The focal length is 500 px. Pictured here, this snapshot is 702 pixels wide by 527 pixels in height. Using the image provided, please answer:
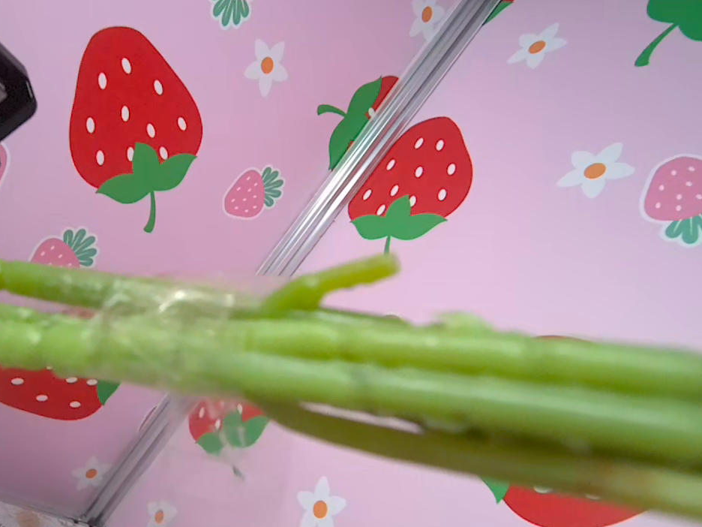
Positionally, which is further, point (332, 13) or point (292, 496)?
point (332, 13)

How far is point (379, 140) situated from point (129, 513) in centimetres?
65.6

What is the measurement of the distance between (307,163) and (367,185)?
0.10 meters

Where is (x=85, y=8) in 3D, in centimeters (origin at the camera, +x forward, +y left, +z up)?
(50.8, 28.2, 25.7)

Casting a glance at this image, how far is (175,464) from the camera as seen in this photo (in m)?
0.71

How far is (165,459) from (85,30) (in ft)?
1.85

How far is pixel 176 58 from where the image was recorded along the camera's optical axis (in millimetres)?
592

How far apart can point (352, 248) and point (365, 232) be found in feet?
0.09

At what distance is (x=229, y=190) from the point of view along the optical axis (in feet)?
2.29

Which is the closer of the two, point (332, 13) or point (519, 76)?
point (332, 13)

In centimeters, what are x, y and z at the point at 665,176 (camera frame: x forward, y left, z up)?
(60.5, -28.4, 7.2)

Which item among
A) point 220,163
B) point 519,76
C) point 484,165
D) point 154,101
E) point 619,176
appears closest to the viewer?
point 154,101

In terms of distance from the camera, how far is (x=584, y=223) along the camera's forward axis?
0.62m

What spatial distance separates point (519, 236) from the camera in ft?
2.11

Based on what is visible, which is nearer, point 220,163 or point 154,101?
point 154,101

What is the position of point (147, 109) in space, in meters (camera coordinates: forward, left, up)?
(0.586, 0.245, 0.175)

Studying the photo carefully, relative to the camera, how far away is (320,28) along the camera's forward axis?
0.71 metres

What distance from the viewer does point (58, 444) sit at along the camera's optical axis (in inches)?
25.39

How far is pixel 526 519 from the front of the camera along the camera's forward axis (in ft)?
1.62

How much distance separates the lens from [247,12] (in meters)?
0.63

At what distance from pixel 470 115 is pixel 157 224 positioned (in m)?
0.44

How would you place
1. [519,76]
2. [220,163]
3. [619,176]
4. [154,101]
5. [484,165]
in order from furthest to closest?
[519,76] > [484,165] > [220,163] > [619,176] > [154,101]

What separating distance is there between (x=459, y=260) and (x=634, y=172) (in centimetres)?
17.4
